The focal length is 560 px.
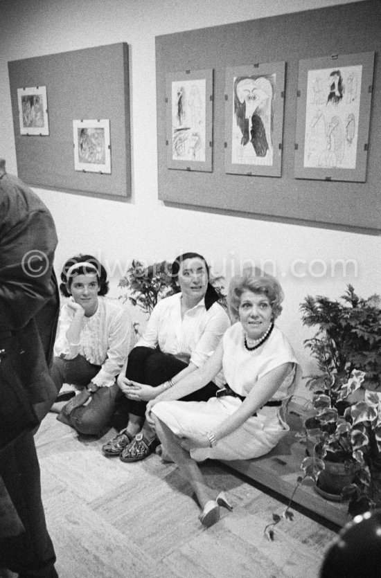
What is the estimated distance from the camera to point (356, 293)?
3.16m

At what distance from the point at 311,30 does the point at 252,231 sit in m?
1.19

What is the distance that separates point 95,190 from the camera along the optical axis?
15.2 ft

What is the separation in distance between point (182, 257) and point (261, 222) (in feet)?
2.05

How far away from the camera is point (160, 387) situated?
304 centimetres

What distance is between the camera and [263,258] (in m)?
3.53

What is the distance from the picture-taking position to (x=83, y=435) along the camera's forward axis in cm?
330

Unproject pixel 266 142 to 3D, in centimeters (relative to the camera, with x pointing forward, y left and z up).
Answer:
(329, -45, 86)

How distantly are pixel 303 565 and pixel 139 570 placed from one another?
0.65 metres

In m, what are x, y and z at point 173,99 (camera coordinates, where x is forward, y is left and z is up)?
(3.77, 0.11, 1.28)

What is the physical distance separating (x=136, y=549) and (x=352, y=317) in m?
1.40

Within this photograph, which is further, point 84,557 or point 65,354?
point 65,354

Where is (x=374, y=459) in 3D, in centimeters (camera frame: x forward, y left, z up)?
(221, -73, -68)

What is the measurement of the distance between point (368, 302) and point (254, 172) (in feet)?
3.60

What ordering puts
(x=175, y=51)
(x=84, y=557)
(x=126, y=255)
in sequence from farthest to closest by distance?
(x=126, y=255)
(x=175, y=51)
(x=84, y=557)

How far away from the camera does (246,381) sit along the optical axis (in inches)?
107

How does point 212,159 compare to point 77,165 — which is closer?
point 212,159

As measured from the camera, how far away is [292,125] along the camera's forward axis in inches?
124

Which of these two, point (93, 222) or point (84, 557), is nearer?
point (84, 557)

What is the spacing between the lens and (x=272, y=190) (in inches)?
131

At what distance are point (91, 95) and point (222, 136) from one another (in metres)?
1.46

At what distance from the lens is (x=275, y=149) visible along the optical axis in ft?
10.7

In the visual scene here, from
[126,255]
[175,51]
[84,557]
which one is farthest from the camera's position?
[126,255]
